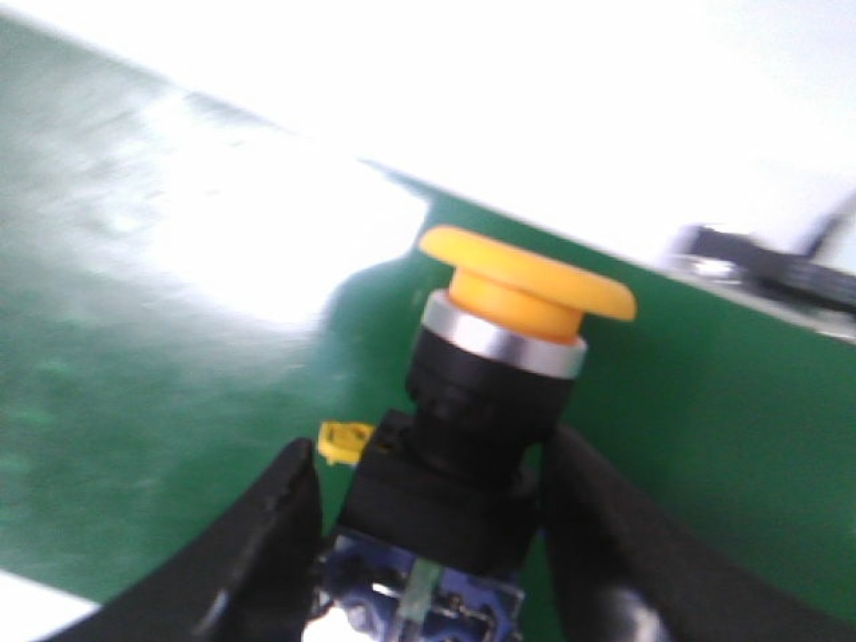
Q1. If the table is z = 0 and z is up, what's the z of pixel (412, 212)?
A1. 0.0 inches

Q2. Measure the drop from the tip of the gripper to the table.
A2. 3.3 inches

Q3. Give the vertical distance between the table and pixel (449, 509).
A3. 3.9 inches

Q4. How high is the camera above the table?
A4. 7.9 inches

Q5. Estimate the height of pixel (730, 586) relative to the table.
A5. 5.2 inches

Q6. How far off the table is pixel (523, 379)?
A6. 3.9 inches

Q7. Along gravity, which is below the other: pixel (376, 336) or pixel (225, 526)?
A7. Pixel (376, 336)

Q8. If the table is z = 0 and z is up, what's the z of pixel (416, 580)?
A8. 3.8 inches

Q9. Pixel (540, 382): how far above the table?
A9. 3.8 inches

